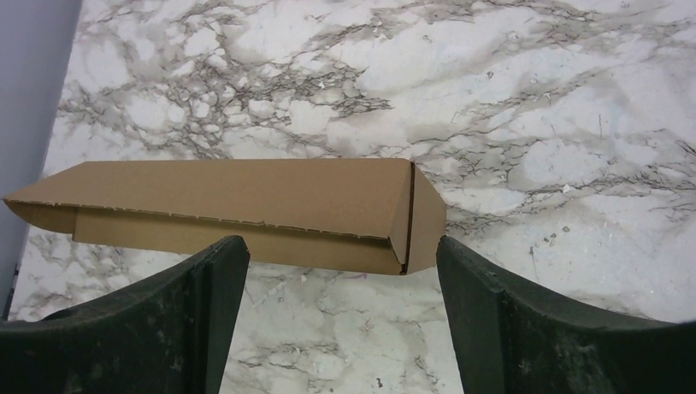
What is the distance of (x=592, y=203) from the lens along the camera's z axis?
325mm

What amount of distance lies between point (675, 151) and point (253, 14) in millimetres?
481

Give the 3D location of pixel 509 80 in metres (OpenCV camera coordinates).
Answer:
(0.159, -0.115, 0.363)

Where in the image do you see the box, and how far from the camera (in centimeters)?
(244, 203), 20.8 centimeters

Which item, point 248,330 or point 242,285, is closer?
point 242,285

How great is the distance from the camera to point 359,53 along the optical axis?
1.387 feet

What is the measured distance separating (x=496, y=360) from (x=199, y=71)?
0.520m

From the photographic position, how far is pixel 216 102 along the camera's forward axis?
485 mm

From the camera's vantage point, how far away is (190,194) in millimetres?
227

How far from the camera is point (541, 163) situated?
1.127ft

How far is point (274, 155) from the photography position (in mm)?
444

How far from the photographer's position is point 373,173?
0.209 m

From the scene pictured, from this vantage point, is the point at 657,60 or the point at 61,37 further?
the point at 61,37

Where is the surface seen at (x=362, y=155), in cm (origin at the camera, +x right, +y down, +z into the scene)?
(1.6, -4.6, 40.6)

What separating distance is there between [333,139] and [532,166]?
0.207 metres

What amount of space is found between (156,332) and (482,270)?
8.3cm

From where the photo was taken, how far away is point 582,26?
1.136ft

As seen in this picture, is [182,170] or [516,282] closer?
[516,282]
